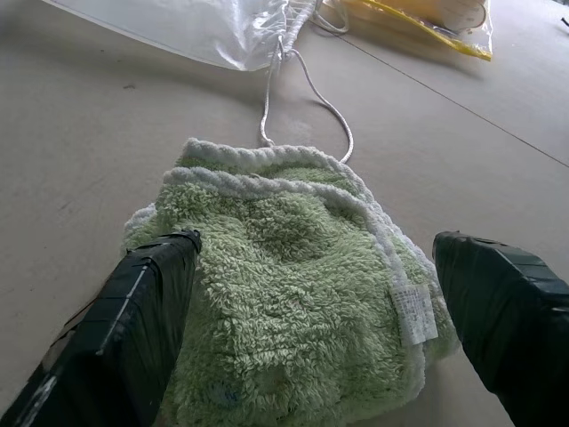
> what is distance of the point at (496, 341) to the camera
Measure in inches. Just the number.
2.8
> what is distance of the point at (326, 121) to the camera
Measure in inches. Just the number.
9.1
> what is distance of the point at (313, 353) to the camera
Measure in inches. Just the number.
4.1
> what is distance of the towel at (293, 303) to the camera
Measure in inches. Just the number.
4.4
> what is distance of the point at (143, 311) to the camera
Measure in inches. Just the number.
2.5
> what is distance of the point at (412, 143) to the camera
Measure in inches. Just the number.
9.3
